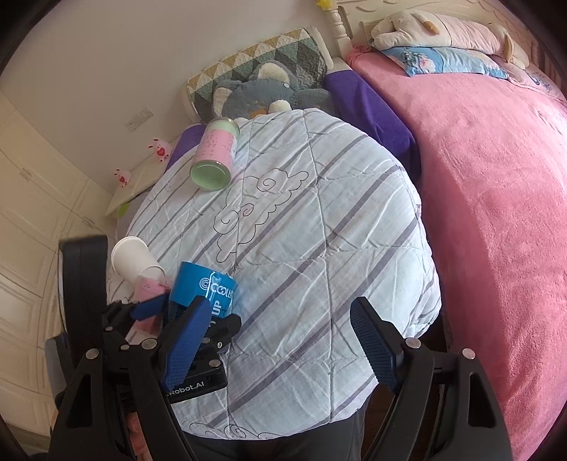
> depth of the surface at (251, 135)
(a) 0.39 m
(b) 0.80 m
(a) 0.39 m
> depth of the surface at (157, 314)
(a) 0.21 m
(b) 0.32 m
(a) 0.21 m
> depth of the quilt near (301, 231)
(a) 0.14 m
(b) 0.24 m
(b) 0.24 m
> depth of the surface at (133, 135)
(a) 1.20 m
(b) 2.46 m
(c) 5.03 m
(a) 1.20 m
